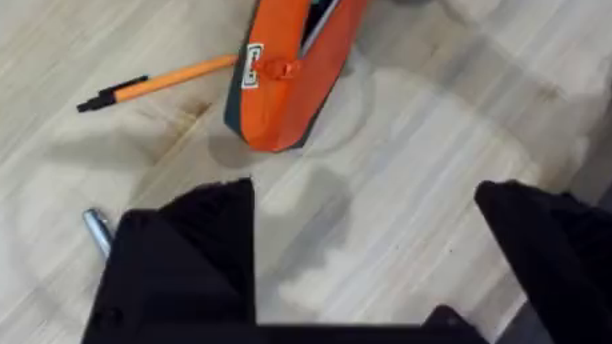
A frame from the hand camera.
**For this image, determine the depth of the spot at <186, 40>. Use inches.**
16.5 in from the camera.

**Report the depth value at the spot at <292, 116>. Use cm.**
Maybe 38.0 cm.

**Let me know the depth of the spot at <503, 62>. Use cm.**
That's 51.4 cm.

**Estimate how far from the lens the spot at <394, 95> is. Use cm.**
Looks like 47.8 cm.

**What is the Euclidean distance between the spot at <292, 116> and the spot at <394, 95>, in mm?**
roughly 140 mm

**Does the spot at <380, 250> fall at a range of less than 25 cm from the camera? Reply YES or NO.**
NO.

